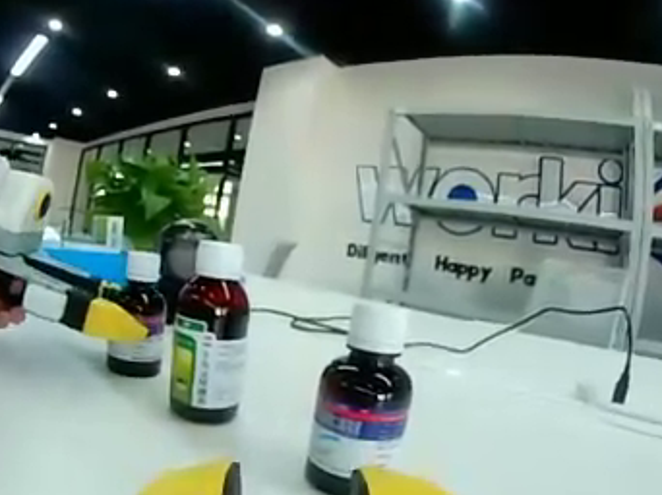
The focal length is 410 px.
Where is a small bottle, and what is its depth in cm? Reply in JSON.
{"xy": [134, 364], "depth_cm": 30.3}
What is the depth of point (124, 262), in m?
0.564
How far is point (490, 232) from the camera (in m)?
2.511
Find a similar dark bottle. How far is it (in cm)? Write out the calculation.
Position in the image: (357, 414)
Edges: (319, 391), (408, 408)
Span in the image = sqrt((408 - 319)^2 + (408 - 391)^2) = 91 px
Physical span: about 4.4 cm
Distance from the camera = focal length * physical span / span in the image = 410 * 4.4 / 91 = 19.8 cm
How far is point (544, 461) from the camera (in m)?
0.237
